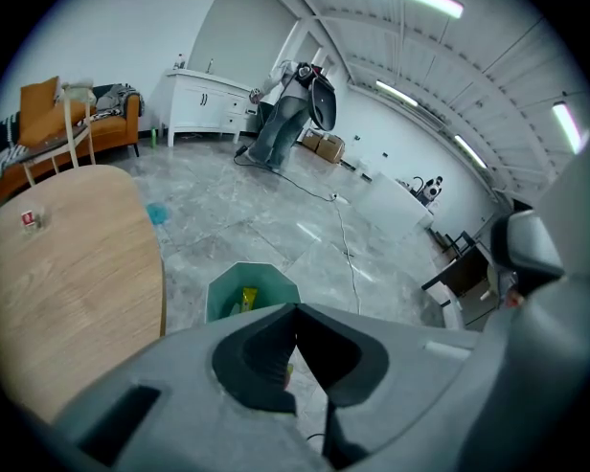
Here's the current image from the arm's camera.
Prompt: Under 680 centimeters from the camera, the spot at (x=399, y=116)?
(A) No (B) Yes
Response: B

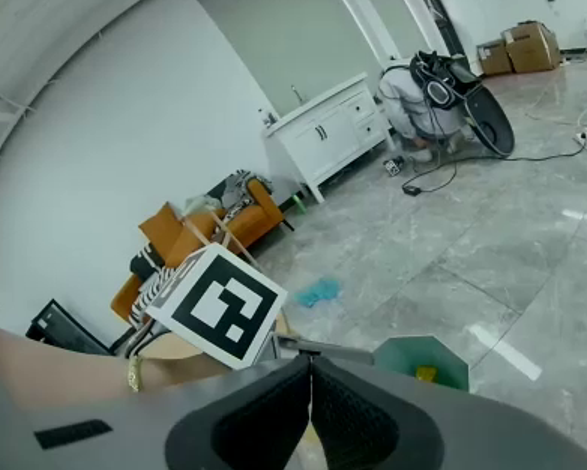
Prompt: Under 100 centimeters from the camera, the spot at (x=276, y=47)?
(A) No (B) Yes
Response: A

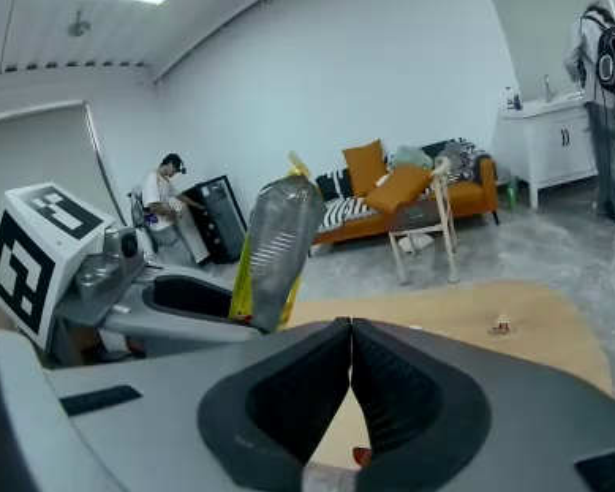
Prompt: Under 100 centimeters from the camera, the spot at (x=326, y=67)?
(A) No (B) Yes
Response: A

